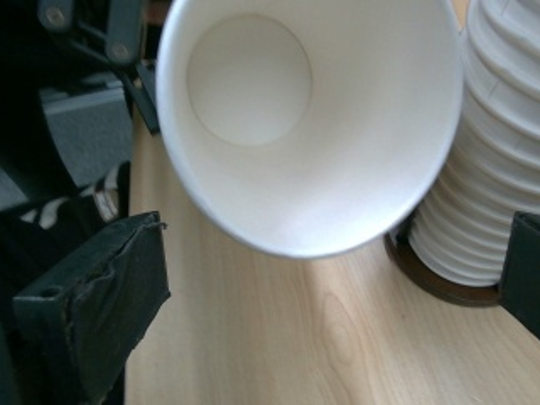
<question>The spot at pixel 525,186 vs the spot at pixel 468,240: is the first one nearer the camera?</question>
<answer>Yes.</answer>
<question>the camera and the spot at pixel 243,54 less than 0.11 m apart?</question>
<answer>No.</answer>
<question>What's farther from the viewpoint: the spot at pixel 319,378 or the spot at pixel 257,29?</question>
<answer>spot at pixel 319,378</answer>
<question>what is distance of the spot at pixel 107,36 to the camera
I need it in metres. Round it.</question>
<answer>0.14</answer>
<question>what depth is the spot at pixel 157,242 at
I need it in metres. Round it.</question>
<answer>0.09</answer>
